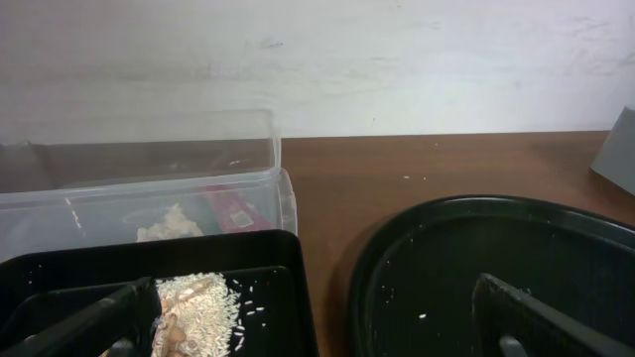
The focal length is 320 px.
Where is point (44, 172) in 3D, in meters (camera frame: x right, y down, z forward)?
(-0.443, -0.012, 0.513)

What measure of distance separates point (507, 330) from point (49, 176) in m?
0.632

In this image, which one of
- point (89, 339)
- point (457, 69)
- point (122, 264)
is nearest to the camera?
point (89, 339)

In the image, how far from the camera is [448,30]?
1.835ft

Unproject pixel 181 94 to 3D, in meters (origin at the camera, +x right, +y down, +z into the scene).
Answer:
(-0.253, -0.155, 0.587)

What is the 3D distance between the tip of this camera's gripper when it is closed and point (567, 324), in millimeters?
60

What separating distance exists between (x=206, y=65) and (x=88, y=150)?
27.0 cm

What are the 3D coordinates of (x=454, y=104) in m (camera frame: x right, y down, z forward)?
(0.264, -0.145, 0.624)

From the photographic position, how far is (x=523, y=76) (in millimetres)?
604

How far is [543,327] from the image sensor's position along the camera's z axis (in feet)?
0.219

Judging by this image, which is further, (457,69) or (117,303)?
(457,69)

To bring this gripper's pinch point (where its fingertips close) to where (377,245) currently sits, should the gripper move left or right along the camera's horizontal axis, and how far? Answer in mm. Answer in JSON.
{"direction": "right", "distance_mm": 62}

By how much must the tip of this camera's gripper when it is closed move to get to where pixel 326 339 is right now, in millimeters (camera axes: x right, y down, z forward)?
(7, 98, 168)

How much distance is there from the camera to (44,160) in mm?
549

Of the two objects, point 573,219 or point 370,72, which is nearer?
point 573,219

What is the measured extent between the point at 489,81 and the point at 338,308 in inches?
20.96

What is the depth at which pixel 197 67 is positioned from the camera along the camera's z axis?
0.567 metres

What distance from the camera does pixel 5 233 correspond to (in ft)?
0.962

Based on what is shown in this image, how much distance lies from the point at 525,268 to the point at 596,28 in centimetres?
51.8

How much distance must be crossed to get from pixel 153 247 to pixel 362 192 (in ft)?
0.895

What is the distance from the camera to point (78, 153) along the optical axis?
578 mm

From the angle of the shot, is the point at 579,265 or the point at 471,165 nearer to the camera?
the point at 579,265

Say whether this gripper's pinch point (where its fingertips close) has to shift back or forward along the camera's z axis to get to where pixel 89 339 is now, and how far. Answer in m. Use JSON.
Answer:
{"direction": "back", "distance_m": 0.028}

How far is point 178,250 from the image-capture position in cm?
31.0

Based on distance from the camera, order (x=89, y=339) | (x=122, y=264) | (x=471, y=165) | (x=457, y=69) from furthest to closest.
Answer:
1. (x=457, y=69)
2. (x=471, y=165)
3. (x=122, y=264)
4. (x=89, y=339)

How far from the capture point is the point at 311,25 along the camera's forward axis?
0.545m

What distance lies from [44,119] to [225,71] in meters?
0.355
